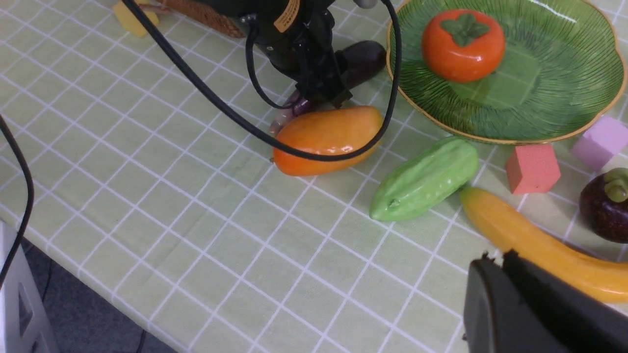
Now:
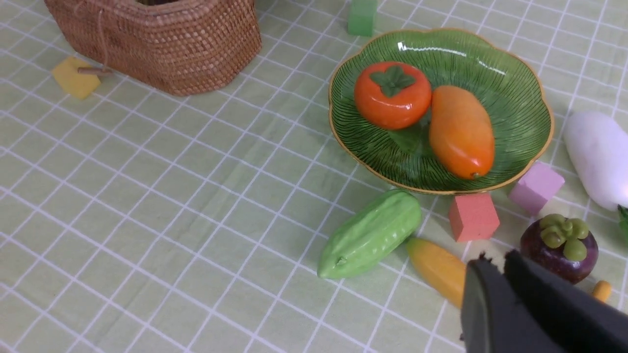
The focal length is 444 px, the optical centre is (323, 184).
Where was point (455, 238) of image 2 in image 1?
[511, 190]
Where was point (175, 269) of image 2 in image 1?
[231, 203]
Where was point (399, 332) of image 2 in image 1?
[447, 277]
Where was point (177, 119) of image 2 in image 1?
[233, 60]
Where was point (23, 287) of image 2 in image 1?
[88, 211]
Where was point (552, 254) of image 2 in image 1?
[615, 208]
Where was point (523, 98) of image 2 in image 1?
[593, 49]
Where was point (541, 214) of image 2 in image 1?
[604, 169]
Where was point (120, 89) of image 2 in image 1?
[177, 29]
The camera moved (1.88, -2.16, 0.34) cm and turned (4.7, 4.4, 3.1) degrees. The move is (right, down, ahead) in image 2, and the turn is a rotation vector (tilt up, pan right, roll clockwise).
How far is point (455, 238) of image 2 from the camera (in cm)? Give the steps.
Match in image 1: (511, 190)
Lens distortion: small
With the camera's turn undone = (511, 190) rotated by (-4.7, -4.4, -3.1) degrees = (474, 217)
Shift in y = 217 − 238 = -21 px
Pixels from centre = 217 − 184 = 33 px
Depth = (focal length × move down − pixels from centre × move ahead) ÷ shift = (444 × (-2.16) − 33 × 0.34) ÷ (-21) = (-959.04 − 11.22) ÷ (-21) = -970.26 ÷ (-21) = 46.2 cm
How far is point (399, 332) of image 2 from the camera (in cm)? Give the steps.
Match in image 1: (447, 277)
Lens distortion: small
With the camera's turn undone = (447, 277) rotated by (-4.7, -4.4, -3.1) degrees = (419, 308)
Shift in y = 308 − 332 = -24 px
Pixels from centre = 308 − 184 = 124 px
Depth = (focal length × move down − pixels from centre × move ahead) ÷ shift = (444 × (-2.16) − 124 × 0.34) ÷ (-24) = (-959.04 − 42.16) ÷ (-24) = -1001.2 ÷ (-24) = 41.7 cm
